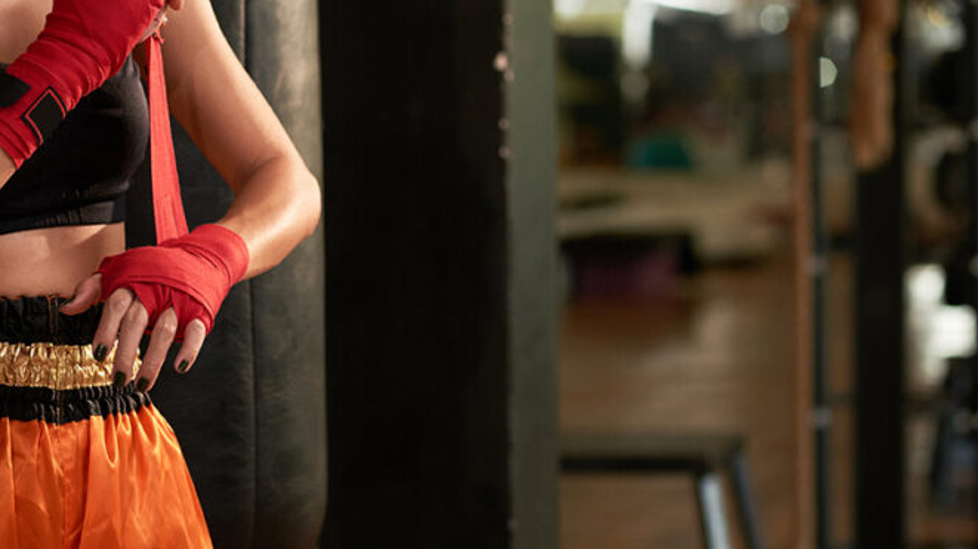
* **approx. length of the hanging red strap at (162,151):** 0.2 m
